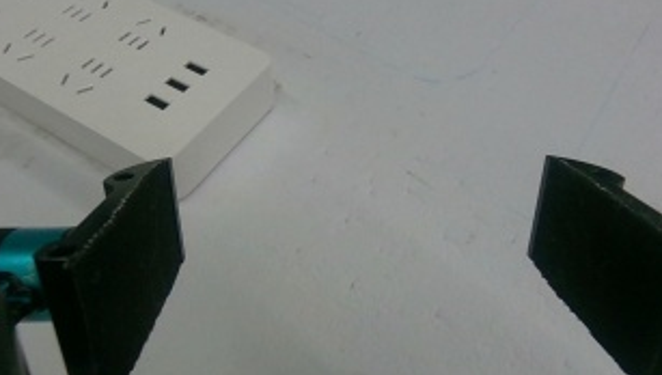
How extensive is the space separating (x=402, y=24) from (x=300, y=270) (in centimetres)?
18.8

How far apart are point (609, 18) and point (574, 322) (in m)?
0.234

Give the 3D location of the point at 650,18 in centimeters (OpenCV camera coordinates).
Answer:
(21.9, -11.6, 33.1)

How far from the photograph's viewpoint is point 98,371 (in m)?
0.072

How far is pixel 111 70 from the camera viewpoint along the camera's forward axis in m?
0.230

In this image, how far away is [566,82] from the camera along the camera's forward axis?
28.6 centimetres

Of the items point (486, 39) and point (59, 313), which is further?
point (486, 39)

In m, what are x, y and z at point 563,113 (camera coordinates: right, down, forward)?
(0.132, -0.042, 0.271)

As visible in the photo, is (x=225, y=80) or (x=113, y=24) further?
(x=113, y=24)

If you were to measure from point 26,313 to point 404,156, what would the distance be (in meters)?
0.196

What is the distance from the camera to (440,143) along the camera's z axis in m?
0.252

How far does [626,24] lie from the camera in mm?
325

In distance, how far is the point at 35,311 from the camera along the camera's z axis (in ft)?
0.243

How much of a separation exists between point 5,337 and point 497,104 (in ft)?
0.864

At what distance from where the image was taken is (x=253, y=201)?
8.81 inches

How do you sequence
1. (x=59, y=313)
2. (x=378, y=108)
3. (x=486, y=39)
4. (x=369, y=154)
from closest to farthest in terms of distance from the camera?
1. (x=59, y=313)
2. (x=369, y=154)
3. (x=378, y=108)
4. (x=486, y=39)

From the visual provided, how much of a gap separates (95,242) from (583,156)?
9.80 inches

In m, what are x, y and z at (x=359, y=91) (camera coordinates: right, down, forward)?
(0.016, -0.055, 0.272)

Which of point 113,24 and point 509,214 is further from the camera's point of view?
point 113,24

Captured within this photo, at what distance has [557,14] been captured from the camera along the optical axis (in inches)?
12.91

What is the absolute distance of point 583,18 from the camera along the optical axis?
0.327m

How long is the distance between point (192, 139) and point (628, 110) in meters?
0.243

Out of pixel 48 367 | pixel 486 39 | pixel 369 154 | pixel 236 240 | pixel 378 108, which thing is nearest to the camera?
pixel 48 367
